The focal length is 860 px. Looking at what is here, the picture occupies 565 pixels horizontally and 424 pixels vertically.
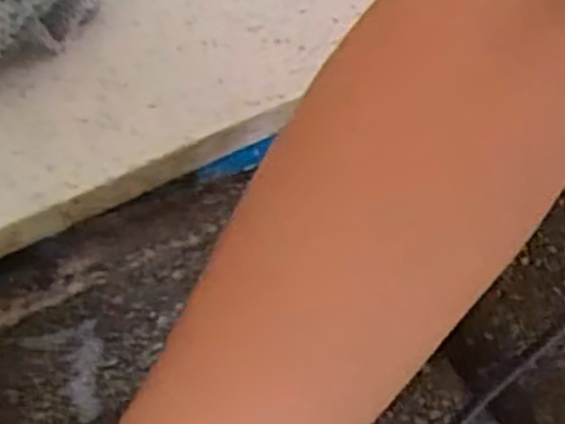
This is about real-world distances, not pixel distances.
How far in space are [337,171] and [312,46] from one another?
0.334ft

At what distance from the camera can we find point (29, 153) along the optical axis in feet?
0.96

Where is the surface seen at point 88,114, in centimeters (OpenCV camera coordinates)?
(-7.0, -3.5, 30.6)

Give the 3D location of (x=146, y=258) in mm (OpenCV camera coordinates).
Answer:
(-50, 17, 315)

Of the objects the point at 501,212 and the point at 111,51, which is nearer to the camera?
the point at 501,212

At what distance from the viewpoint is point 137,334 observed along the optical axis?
353mm

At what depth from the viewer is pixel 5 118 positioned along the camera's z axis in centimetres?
30.2

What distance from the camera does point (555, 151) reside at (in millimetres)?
246

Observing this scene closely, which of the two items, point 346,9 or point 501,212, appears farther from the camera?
point 346,9

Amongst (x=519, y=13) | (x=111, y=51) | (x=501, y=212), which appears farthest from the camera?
(x=111, y=51)

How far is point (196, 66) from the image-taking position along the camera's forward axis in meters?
0.33

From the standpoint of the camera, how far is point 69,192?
0.935ft

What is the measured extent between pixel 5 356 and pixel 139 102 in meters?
0.10

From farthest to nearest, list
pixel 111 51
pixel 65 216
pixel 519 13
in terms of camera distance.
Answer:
1. pixel 111 51
2. pixel 65 216
3. pixel 519 13

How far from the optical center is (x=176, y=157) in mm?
303

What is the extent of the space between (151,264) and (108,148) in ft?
0.15

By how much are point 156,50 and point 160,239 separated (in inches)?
2.86

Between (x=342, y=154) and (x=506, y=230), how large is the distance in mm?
52

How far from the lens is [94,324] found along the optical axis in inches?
12.88

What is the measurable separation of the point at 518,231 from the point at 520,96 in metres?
0.04

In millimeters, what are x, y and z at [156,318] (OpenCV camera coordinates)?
(-52, 44, 351)

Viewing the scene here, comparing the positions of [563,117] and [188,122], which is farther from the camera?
[188,122]

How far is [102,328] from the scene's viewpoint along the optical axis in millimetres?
332
